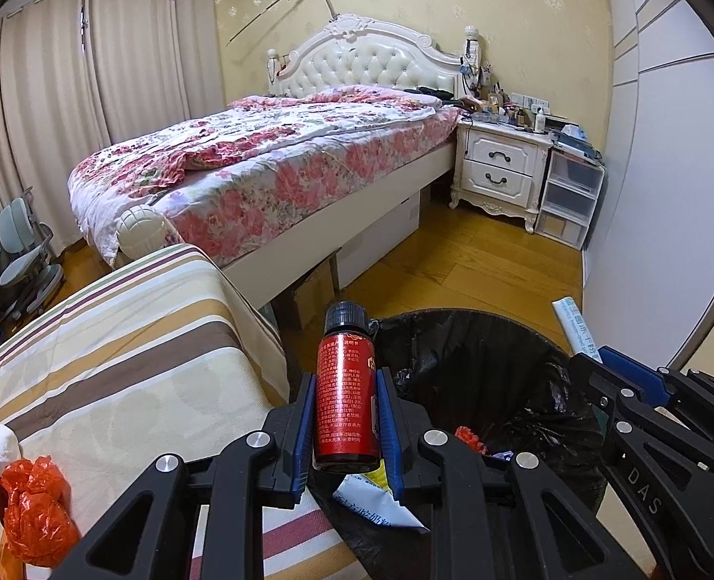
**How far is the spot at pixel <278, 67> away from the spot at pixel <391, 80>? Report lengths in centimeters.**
Best guess: 119.7 cm.

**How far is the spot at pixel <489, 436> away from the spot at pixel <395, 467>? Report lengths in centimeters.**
Best guess: 29.1 cm.

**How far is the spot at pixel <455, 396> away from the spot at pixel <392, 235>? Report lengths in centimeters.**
Best guess: 110.0 cm.

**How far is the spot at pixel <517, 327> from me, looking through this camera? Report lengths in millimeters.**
I'd say 276 mm.

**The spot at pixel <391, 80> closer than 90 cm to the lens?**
no

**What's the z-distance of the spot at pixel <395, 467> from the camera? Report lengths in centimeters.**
Its depth is about 6.7 cm.

